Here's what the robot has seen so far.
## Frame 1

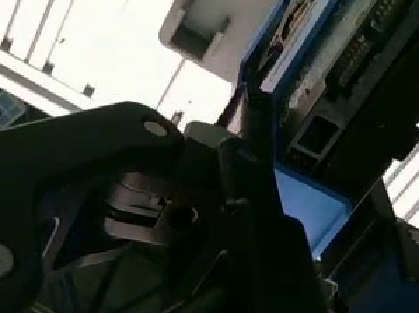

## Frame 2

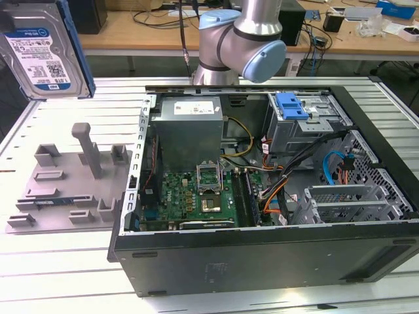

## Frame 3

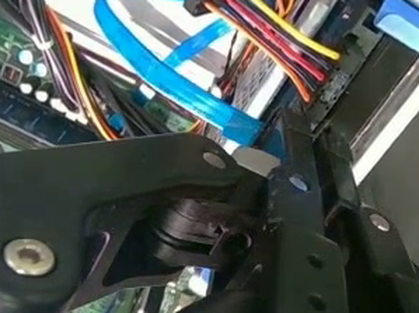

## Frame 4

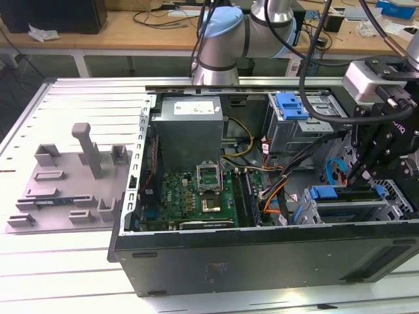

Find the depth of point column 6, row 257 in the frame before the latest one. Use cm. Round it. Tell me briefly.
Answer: Looks like 7cm.
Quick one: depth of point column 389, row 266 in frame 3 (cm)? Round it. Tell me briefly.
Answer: It's roughly 11cm from the lens.
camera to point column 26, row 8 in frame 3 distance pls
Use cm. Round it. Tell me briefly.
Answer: About 25cm from the camera.
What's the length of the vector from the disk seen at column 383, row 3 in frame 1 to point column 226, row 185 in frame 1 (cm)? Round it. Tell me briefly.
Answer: My estimate is 5cm.
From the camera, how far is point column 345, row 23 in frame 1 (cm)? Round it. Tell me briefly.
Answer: Point column 345, row 23 in frame 1 sits about 13cm away.
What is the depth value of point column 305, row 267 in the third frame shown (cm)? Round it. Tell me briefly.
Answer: The camera is 9cm from point column 305, row 267 in the third frame shown.
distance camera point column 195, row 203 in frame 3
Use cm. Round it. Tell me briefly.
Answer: About 11cm from the camera.
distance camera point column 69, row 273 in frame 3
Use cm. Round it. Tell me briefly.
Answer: Estimated at 8cm.
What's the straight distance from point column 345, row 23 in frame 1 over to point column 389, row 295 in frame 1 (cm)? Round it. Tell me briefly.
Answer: I'd say 6cm.
